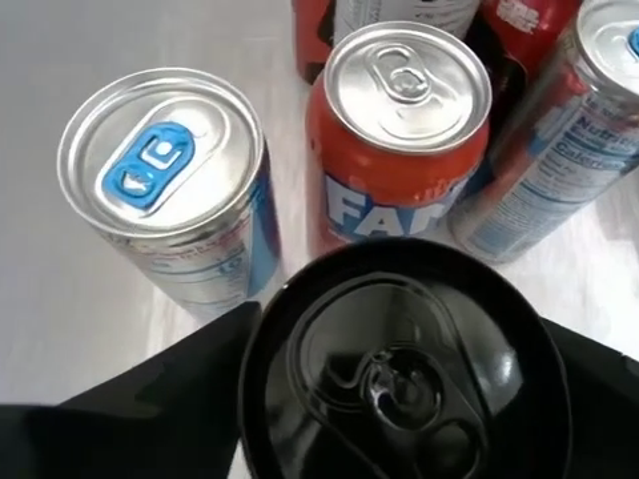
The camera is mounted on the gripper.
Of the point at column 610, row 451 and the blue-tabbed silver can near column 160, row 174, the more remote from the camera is the blue-tabbed silver can near column 160, row 174.
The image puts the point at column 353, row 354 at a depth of 0.075 metres.
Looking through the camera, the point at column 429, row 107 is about 0.134 metres away.
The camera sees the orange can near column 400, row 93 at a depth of 0.136 metres.
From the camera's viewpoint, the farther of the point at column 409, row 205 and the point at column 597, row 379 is the point at column 409, row 205.
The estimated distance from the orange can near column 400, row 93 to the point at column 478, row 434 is 0.102 metres.
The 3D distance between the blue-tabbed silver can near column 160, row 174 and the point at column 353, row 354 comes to 0.068 metres.
